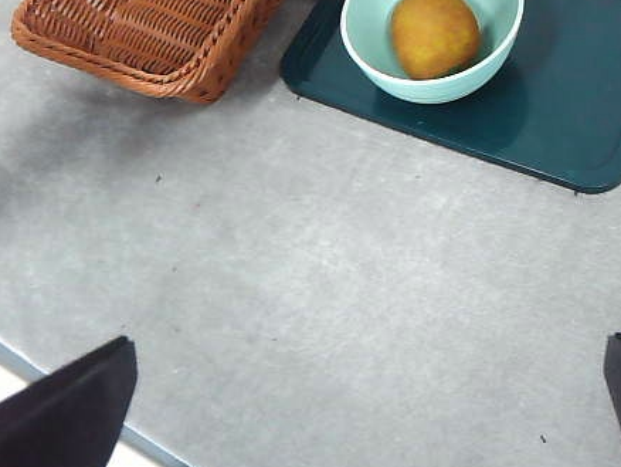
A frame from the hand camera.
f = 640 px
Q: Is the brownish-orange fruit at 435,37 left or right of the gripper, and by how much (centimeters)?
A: 4 cm right or so.
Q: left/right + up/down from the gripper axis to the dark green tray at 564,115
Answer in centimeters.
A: You'd move 13 cm right and 3 cm down.
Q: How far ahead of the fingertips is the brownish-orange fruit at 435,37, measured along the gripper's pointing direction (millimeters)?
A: Around 333 mm forward.
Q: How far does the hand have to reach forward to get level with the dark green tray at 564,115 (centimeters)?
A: Around 32 cm to go.
